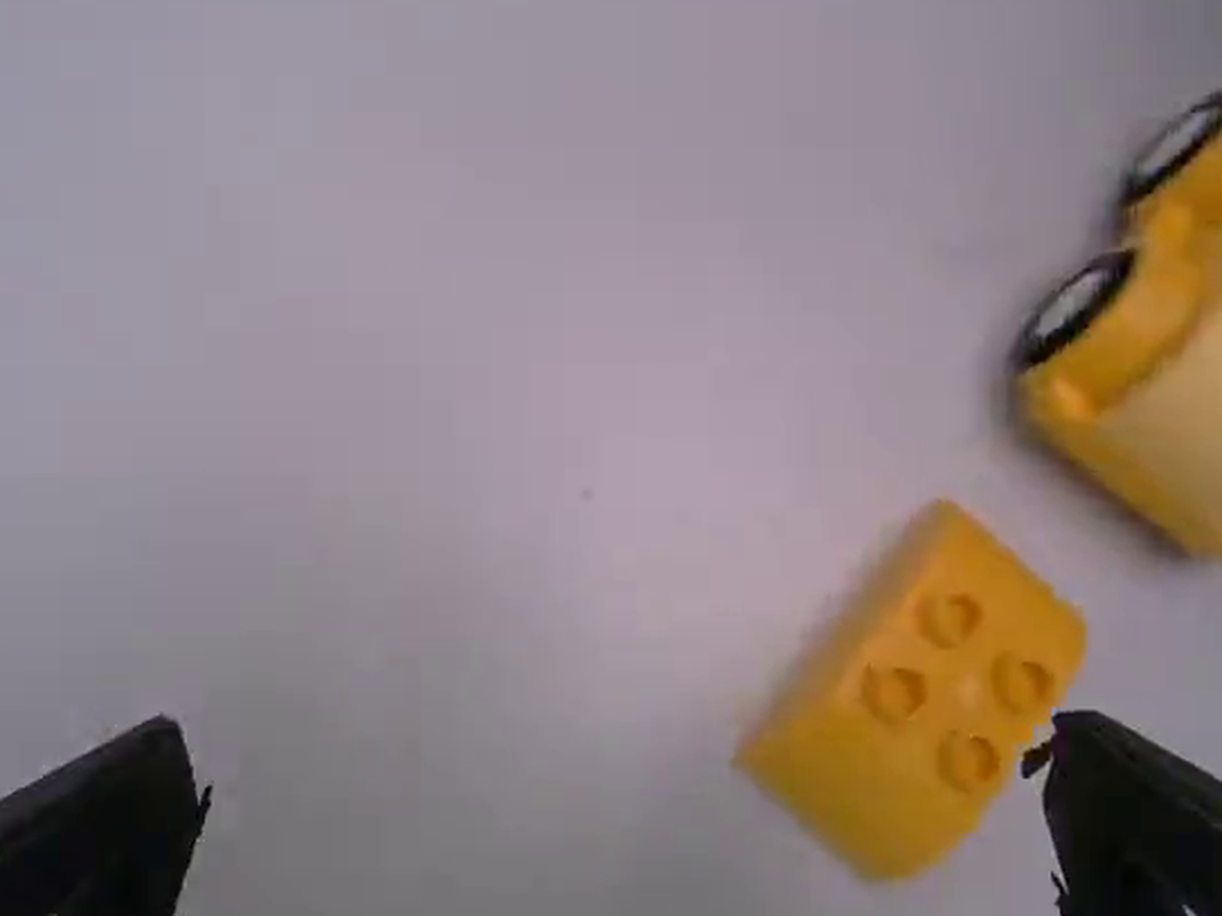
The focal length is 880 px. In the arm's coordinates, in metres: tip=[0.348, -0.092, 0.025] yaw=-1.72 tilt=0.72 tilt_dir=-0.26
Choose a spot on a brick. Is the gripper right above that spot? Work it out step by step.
Brick: at (921, 692)
Going straight down, the gripper lands at: (589, 732)
Offset right in the image: about 0.054 m
Offset up in the image: about 0.007 m
Image right, in the arm's axes = (cos(yaw), sin(yaw)) = (cos(-1.72), sin(-1.72)) = (-0.149, -0.989)
Image up, in the arm's axes = (-sin(yaw), cos(yaw)) = (0.989, -0.149)
Move = offset right * image right + offset up * image up = 0.054 * (-0.149, -0.989) + 0.007 * (0.989, -0.149) = (-0.001, -0.054) m
Target = tip + move = (0.348, -0.092) + (-0.001, -0.054) = (0.347, -0.146) m
Distance to move = sqrt((-0.001)^2 + (-0.054)^2) = 0.054 m
Lined up (within 0.02 m)? 0.054 >= 0.02, so no
